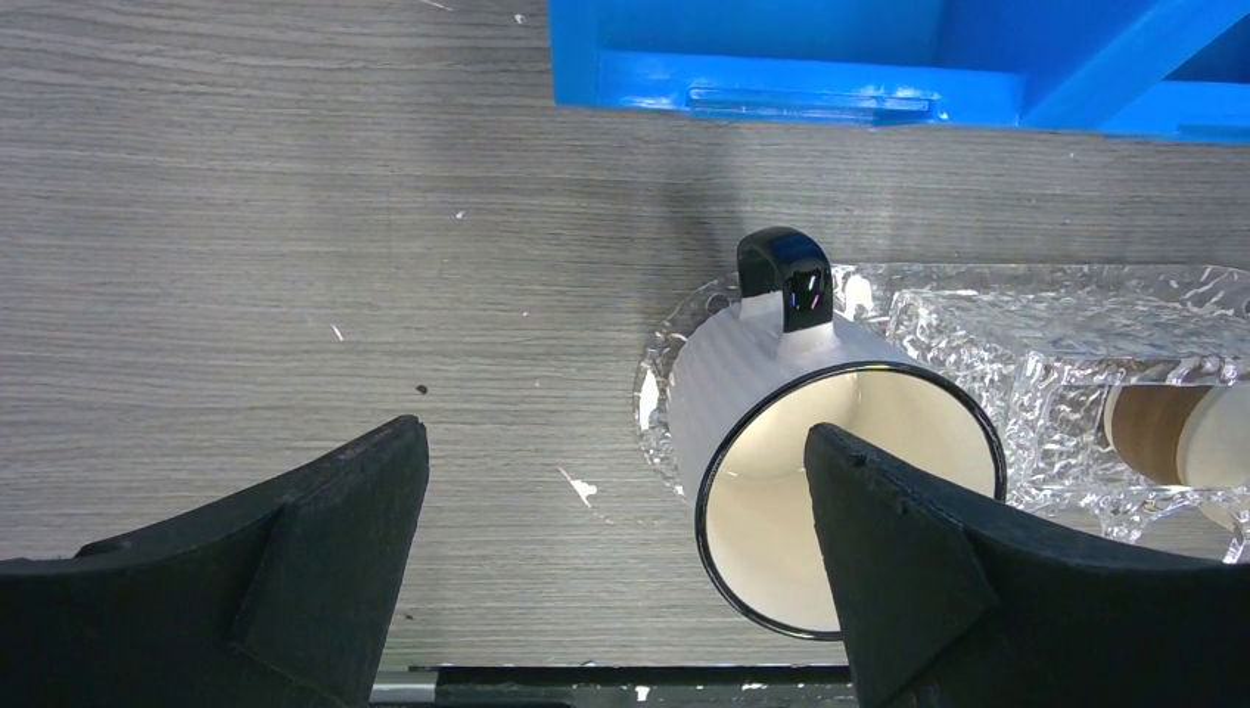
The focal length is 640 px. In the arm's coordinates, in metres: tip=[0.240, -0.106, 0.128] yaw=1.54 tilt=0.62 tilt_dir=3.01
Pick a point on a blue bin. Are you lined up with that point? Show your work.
Blue bin: at (1126, 67)
Where the gripper would land if it went straight down: (597, 328)
Gap right in the image ~ 0.136 m
Gap up in the image ~ 0.087 m
Image right, in the arm's axes = (cos(yaw), sin(yaw)) = (cos(1.54), sin(1.54)) = (0.031, 1.000)
Image up, in the arm's axes = (-sin(yaw), cos(yaw)) = (-1.000, 0.031)
Move = gap right * image right + gap up * image up = 0.136 * (0.031, 1.000) + 0.087 * (-1.000, 0.031) = (-0.083, 0.139) m
Target = tip + move = (0.240, -0.106) + (-0.083, 0.139) = (0.157, 0.033) m
Length of the move = sqrt((-0.083)**2 + 0.139**2) = 0.162 m
Lined up (within 0.02 m)? 0.162 >= 0.02, so no
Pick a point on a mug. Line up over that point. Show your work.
Mug: at (783, 369)
Where the gripper would land if it went straight down: (597, 328)
Gap right in the image ~ 0.047 m
Gap up in the image ~ 0.009 m (measured parallel to the ground, though from here the point appears below the landing spot)
Image right, in the arm's axes = (cos(yaw), sin(yaw)) = (cos(1.54), sin(1.54)) = (0.031, 1.000)
Image up, in the arm's axes = (-sin(yaw), cos(yaw)) = (-1.000, 0.031)
Move = gap right * image right + gap up * image up = 0.047 * (0.031, 1.000) + 0.009 * (-1.000, 0.031) = (-0.008, 0.047) m
Target = tip + move = (0.240, -0.106) + (-0.008, 0.047) = (0.232, -0.059) m
Length of the move = sqrt((-0.008)**2 + 0.047**2) = 0.048 m
Lined up before moving (within 0.02 m)? 0.048 >= 0.02, so no
